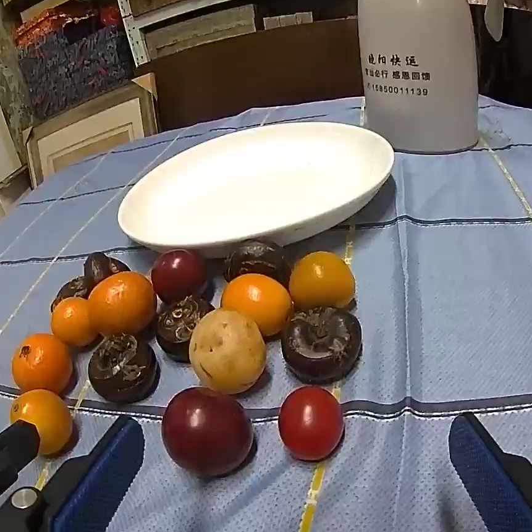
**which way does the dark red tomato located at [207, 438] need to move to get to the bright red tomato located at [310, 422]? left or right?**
Right

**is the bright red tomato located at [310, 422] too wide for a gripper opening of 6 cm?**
No

